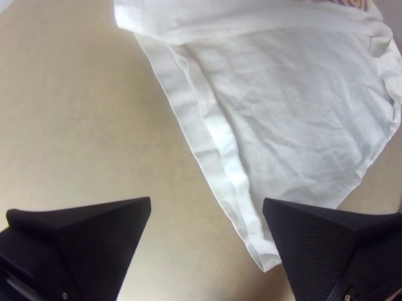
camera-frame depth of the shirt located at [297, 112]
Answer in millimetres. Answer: roughly 185 millimetres
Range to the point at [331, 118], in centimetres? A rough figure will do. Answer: roughly 19 centimetres
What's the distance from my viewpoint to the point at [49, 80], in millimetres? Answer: roughly 154 millimetres
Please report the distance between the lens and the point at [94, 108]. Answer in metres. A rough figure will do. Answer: roughly 0.16 metres
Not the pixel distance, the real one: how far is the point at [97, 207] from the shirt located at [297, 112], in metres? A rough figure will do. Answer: roughly 0.20 metres
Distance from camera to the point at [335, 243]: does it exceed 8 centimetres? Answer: no
